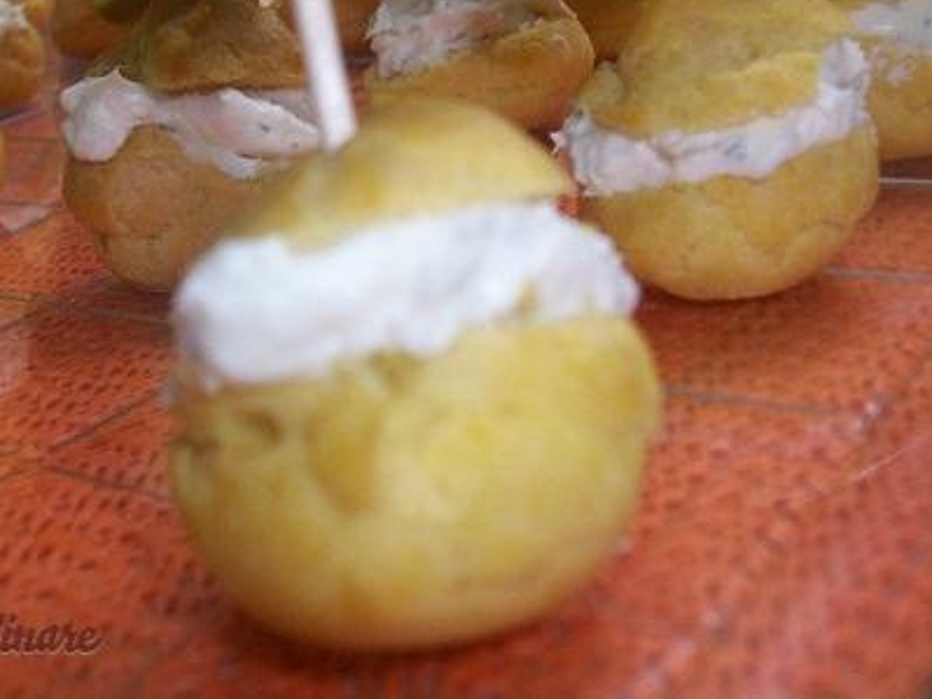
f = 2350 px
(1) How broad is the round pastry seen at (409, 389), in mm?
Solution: 40 mm
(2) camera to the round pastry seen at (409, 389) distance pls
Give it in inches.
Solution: 7.7 in
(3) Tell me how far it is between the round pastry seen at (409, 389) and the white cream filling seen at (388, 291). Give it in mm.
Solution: 8 mm
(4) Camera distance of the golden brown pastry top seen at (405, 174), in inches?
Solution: 7.8 in
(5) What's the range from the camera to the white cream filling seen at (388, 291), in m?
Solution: 0.194 m
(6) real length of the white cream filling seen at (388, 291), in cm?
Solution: 3.7 cm
